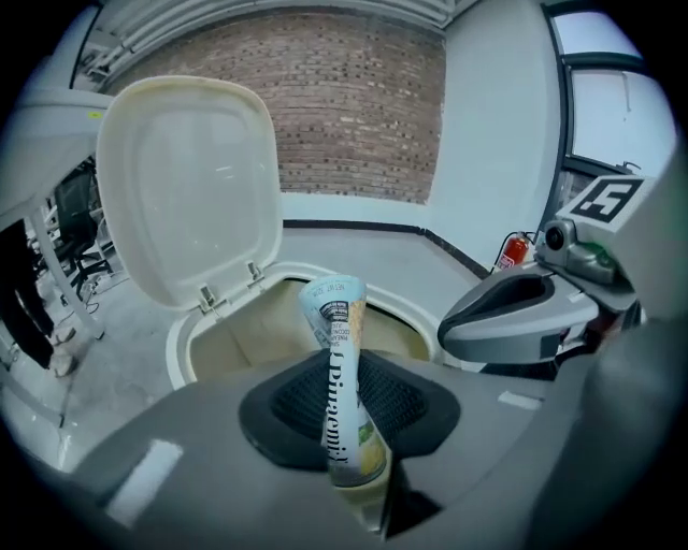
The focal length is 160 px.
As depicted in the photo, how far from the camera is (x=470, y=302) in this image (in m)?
0.101

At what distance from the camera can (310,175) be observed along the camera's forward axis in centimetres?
140.6

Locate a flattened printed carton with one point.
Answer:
(335, 343)

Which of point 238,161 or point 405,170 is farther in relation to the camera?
point 405,170

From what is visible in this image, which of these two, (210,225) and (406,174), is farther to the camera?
(406,174)

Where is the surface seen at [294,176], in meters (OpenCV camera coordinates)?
(-0.461, -0.913, 1.392)

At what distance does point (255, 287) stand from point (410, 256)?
128.7 centimetres

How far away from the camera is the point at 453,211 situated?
4.242 feet

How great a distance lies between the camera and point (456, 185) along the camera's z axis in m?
1.207

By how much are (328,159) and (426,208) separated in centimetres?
119.4

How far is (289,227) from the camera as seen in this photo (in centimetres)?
161.6

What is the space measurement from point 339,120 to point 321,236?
111.0 centimetres

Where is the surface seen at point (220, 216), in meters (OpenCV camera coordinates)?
(-0.136, -0.062, 0.152)

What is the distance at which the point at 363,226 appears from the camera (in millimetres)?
1716

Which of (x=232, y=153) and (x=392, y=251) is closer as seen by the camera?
(x=232, y=153)

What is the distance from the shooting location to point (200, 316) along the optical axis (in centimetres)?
13.7

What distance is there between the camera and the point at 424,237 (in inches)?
67.58

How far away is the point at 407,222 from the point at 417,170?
590 mm
